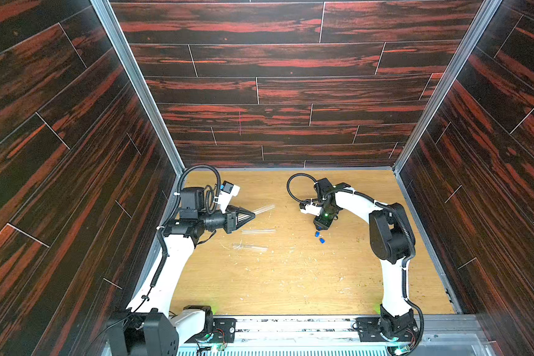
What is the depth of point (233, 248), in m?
0.938
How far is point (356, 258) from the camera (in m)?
0.905
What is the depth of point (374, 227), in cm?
56.9
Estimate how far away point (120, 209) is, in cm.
80.7
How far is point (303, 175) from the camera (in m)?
0.882
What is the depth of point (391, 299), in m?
0.634
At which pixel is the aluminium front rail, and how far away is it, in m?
(268, 335), 0.751 m
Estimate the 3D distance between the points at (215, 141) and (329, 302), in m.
0.856
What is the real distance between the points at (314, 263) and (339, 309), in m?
0.179
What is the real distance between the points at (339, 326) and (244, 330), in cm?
32.3
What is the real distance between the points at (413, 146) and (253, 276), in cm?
96.2
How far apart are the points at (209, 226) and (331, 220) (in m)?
0.479
